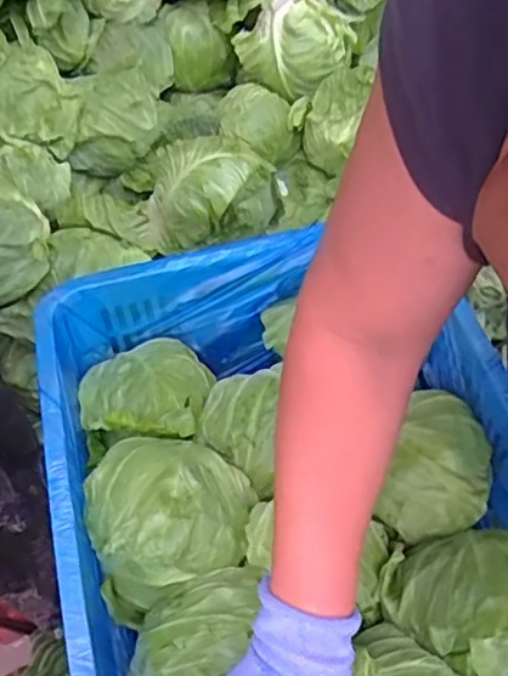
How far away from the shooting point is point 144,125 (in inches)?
43.86

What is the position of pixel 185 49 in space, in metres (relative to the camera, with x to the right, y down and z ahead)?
(-0.114, -0.482, 1.221)

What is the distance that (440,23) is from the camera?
25.2cm

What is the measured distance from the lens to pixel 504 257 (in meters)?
0.31

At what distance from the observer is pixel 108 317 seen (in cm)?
77.2

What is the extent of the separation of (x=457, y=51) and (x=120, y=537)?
48.6 centimetres

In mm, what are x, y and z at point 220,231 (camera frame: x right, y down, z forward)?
(-45, -145, 980)

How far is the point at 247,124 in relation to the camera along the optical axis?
45.08 inches

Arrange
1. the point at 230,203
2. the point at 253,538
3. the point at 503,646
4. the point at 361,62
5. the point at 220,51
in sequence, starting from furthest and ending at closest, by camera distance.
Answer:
the point at 220,51 → the point at 361,62 → the point at 230,203 → the point at 253,538 → the point at 503,646

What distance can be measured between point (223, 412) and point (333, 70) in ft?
2.23

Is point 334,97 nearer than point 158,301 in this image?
No

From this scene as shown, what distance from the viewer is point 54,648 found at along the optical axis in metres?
1.15

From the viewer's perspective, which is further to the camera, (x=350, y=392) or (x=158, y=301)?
(x=158, y=301)

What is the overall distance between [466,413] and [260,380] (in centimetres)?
20.6

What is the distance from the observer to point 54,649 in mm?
1147

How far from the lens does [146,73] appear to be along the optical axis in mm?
1189

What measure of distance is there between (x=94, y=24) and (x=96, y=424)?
2.314 ft

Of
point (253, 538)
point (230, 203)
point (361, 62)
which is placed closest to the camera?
point (253, 538)

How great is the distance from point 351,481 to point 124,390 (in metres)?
0.36

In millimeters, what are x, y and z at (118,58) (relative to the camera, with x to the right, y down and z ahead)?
(-216, -445, 1169)

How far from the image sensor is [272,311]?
781 millimetres

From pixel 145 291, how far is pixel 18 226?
218mm

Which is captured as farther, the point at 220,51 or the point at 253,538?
the point at 220,51
